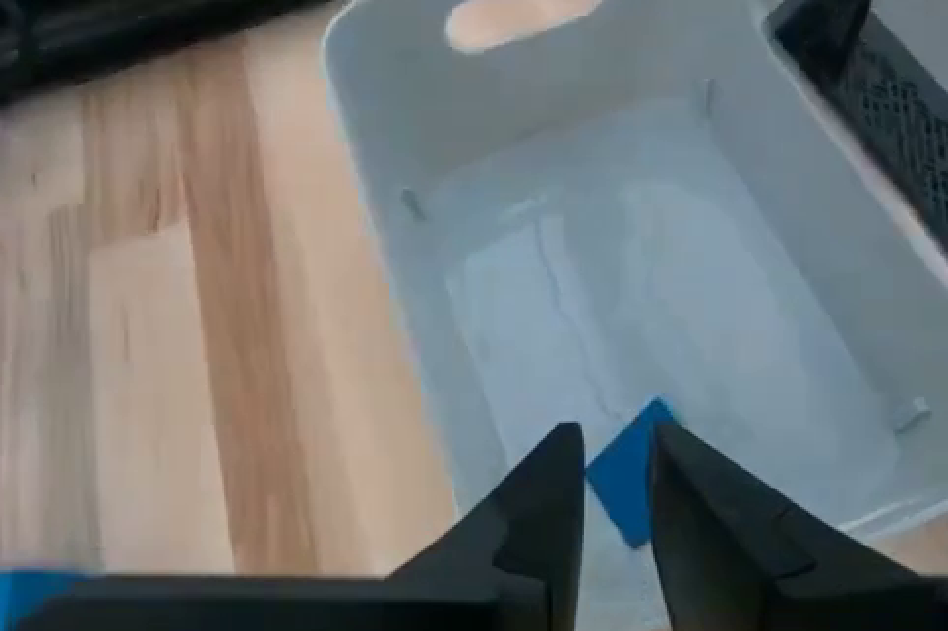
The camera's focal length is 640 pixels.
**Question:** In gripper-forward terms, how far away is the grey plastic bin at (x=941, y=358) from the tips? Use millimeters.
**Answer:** 69 millimeters

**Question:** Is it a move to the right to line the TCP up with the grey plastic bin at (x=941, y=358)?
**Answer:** Yes

